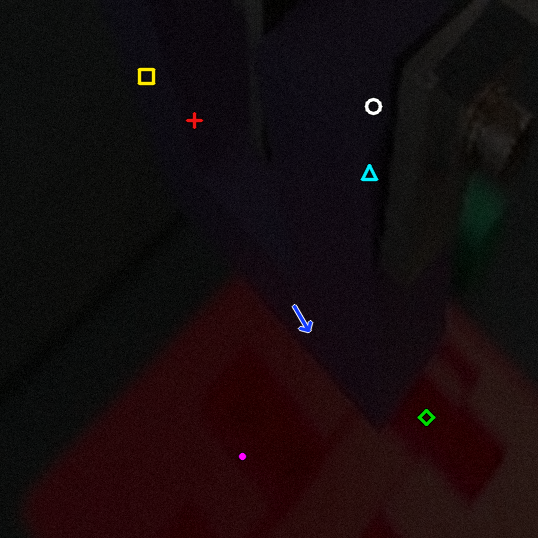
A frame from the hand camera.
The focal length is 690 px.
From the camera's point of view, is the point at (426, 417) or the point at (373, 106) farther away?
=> the point at (426, 417)
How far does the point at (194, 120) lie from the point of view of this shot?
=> 8.1 inches
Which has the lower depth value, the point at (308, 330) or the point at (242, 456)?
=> the point at (308, 330)
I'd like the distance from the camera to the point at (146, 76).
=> 8.2 inches
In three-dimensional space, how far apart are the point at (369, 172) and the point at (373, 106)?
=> 0.4 inches
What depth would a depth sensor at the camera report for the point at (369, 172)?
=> 5.2 inches
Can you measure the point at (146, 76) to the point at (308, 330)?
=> 3.0 inches
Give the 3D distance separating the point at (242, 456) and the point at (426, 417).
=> 4.2 inches
